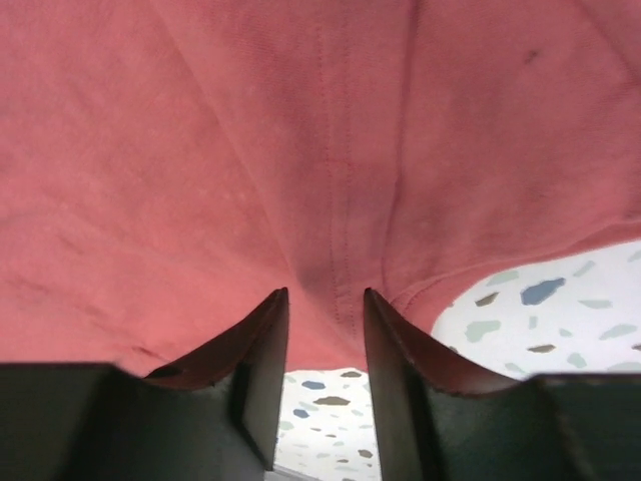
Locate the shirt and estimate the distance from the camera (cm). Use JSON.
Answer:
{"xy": [200, 130], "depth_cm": 13.6}

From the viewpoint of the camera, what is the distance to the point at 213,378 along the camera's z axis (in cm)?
6.6

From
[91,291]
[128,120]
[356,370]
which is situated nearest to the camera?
[128,120]

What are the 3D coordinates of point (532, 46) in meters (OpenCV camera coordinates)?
(0.055, -0.054, 0.106)

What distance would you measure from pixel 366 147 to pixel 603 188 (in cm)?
7.9

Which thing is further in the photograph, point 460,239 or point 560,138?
point 460,239

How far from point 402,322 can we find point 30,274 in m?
0.206

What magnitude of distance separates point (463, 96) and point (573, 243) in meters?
0.070

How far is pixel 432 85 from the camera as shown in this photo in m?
0.114

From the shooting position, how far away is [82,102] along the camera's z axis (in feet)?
0.436

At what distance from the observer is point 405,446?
0.215 feet

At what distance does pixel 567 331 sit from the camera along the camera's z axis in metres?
0.194

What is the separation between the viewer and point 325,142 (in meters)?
0.130

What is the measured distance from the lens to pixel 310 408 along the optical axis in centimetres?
29.3

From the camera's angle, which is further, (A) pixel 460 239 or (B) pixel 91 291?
(B) pixel 91 291

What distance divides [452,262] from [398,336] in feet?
0.236

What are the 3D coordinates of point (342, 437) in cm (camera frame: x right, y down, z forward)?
(1.1, 16.0, 32.8)

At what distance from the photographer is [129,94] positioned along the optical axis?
12.9 centimetres
